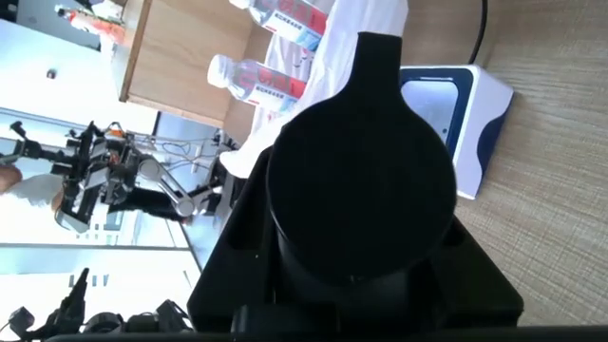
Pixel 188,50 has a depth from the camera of 79cm.
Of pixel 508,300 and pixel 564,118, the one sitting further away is pixel 564,118.
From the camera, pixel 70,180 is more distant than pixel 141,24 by 80cm.
